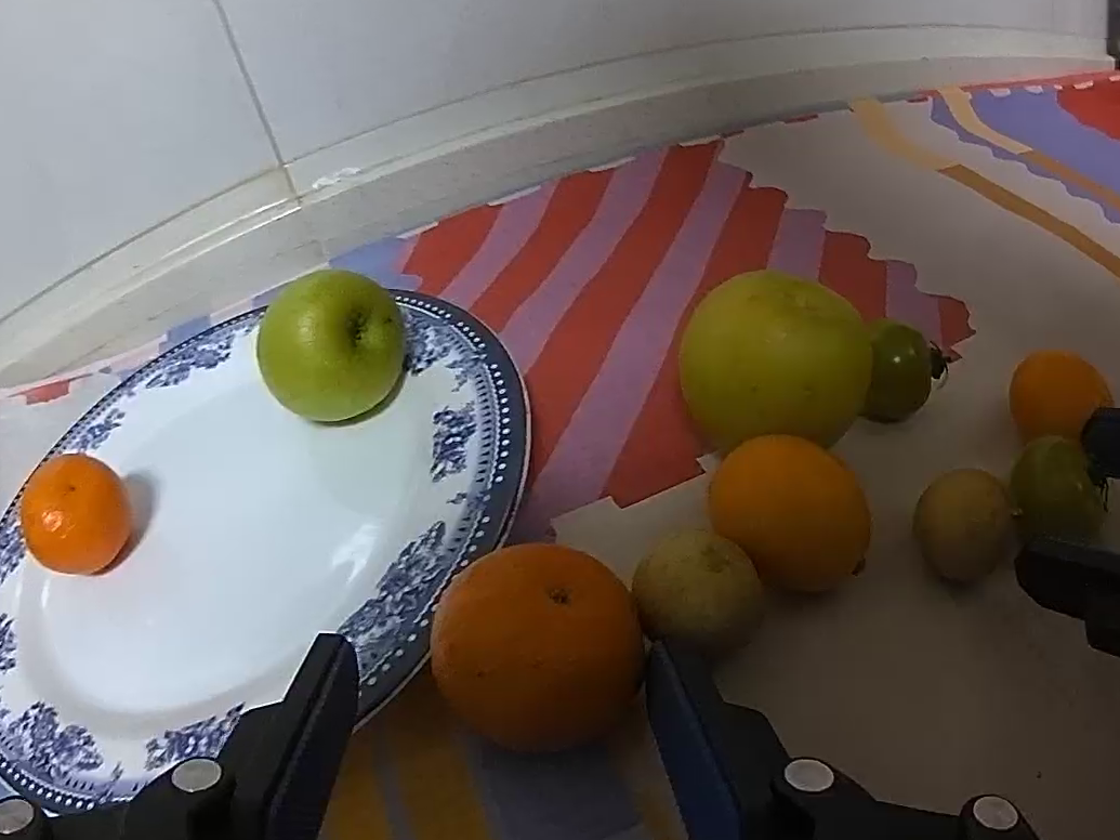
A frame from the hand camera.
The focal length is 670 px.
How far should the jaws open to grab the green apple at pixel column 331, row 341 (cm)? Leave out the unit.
4.7
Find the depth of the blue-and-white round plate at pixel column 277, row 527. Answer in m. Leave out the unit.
0.194
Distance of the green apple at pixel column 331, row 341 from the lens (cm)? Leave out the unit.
19.5
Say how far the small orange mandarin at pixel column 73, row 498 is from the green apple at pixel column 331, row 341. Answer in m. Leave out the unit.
0.099
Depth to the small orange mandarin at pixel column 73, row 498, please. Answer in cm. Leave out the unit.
18.1
